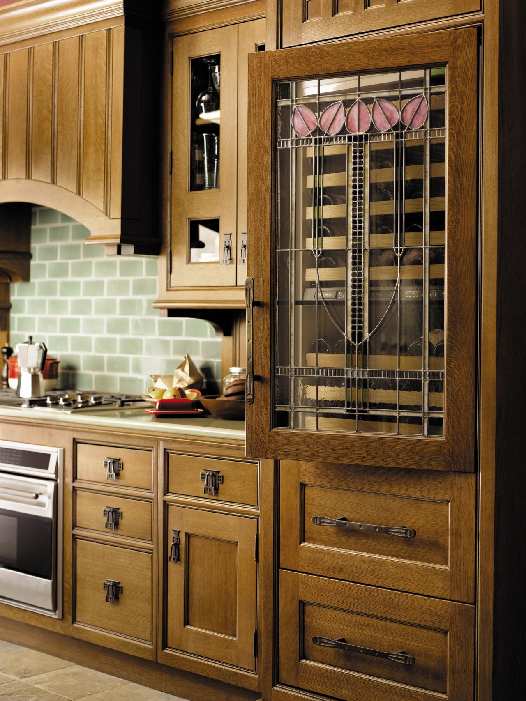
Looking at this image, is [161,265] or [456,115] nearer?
[456,115]

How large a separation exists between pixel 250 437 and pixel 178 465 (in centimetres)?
54

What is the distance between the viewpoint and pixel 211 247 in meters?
3.12

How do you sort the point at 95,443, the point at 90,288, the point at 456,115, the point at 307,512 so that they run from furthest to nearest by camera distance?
the point at 90,288, the point at 95,443, the point at 307,512, the point at 456,115

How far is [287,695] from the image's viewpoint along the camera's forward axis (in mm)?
2424

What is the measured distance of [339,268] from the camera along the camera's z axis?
2260 millimetres

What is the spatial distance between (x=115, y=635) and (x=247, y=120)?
1928 mm

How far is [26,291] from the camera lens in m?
4.18

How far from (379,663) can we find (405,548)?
0.35 meters

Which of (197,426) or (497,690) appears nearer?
(497,690)

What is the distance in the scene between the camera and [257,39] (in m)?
2.96

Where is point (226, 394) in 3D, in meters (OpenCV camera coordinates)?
(-0.14, 0.17, 2.98)

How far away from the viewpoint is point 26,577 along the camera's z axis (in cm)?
313

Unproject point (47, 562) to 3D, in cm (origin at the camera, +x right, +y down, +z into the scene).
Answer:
(-84, 82, 307)

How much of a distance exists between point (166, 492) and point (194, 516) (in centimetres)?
14

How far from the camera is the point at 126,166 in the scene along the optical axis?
3172mm

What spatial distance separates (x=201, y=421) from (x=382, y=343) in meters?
0.91

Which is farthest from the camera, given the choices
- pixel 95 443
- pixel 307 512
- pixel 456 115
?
pixel 95 443

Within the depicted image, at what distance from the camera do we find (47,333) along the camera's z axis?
410cm

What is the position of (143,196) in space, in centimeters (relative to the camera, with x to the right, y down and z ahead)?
(-49, -63, 322)

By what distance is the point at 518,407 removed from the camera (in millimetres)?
2141

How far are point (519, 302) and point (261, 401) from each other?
0.76 m

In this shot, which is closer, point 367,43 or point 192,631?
point 367,43
